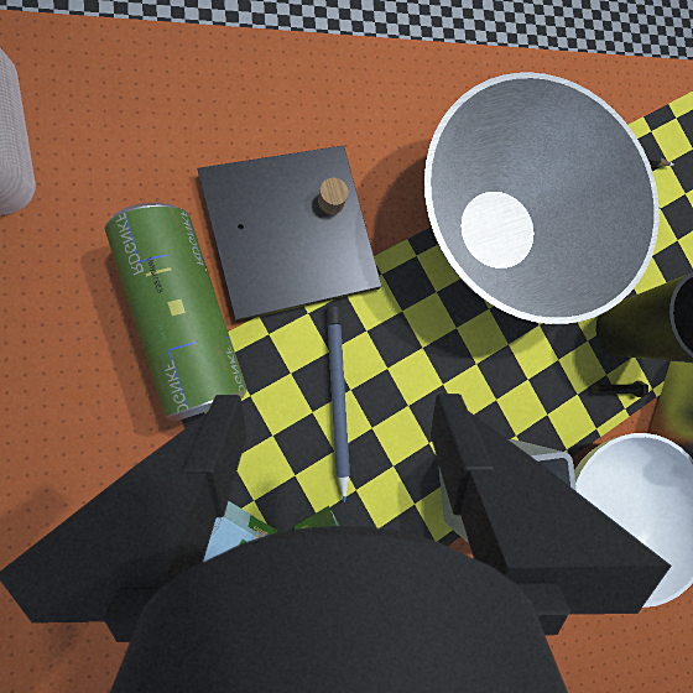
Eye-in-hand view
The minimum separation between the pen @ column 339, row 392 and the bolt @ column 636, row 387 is 21 cm.
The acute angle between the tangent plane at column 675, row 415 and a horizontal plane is 90°.
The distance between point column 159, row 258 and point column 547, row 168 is 30 cm.
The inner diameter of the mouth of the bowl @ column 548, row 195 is 17 cm.
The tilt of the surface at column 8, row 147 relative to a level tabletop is 90°.
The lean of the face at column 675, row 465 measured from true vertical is 30°.
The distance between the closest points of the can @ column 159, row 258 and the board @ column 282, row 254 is 1 cm.
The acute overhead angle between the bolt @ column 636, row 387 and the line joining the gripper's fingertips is 1°.
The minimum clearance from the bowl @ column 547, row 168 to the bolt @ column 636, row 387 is 9 cm.
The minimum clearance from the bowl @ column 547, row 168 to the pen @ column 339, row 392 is 8 cm.
